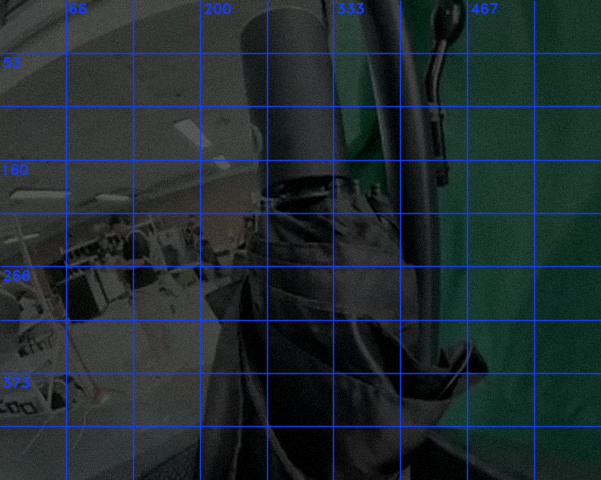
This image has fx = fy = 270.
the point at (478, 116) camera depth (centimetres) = 20.0
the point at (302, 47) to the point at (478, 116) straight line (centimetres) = 18.2
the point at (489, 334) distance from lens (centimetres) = 19.6
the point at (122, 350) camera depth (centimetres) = 285.4
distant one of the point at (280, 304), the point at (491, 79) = point at (491, 79)
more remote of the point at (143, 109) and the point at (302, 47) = point at (143, 109)
